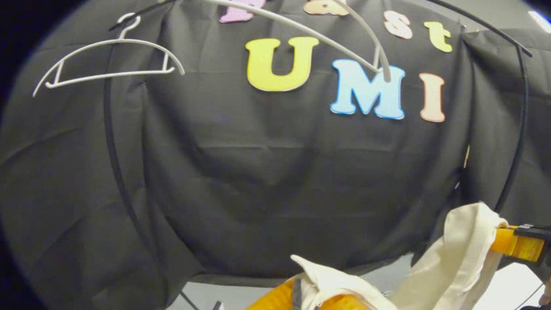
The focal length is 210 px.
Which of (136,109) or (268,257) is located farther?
(268,257)

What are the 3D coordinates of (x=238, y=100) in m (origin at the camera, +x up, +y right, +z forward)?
(0.265, -0.160, 0.857)

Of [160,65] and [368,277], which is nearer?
[160,65]

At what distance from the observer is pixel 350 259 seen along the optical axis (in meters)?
1.031

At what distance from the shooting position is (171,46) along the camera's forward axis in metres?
0.818

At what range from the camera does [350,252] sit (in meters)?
1.013

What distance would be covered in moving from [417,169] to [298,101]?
0.725 metres

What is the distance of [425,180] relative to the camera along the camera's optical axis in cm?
92.8

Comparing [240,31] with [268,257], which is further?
[268,257]

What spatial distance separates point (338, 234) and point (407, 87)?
92.9cm

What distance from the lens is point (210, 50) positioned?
2.757 ft

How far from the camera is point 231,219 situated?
0.930 m

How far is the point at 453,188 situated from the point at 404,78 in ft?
2.573

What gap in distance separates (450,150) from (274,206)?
100.7cm

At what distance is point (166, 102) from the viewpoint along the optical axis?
32.94 inches

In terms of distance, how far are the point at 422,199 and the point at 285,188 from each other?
0.799 metres

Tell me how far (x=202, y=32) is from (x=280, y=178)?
3.000 feet

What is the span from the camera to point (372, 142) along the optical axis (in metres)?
0.872

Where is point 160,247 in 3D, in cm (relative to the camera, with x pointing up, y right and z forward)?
(-48.2, -58.4, 81.5)

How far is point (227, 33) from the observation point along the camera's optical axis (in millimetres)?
837

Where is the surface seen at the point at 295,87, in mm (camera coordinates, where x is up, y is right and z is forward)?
(338, 77, 870)
